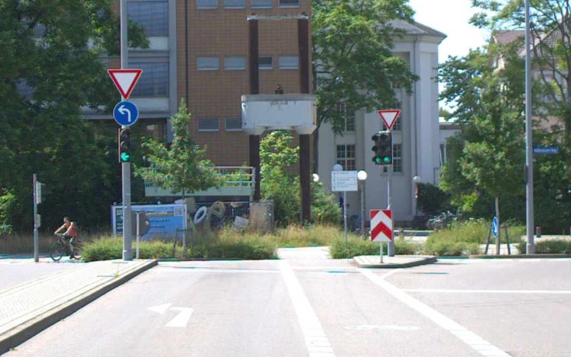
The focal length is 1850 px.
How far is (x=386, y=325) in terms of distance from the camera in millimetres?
23368

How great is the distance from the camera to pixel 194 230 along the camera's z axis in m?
72.2

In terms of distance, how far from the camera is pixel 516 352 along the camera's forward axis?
19.7m

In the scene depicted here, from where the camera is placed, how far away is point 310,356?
18761 mm

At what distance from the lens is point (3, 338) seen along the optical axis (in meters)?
18.5

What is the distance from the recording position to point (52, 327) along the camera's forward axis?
21.0 metres
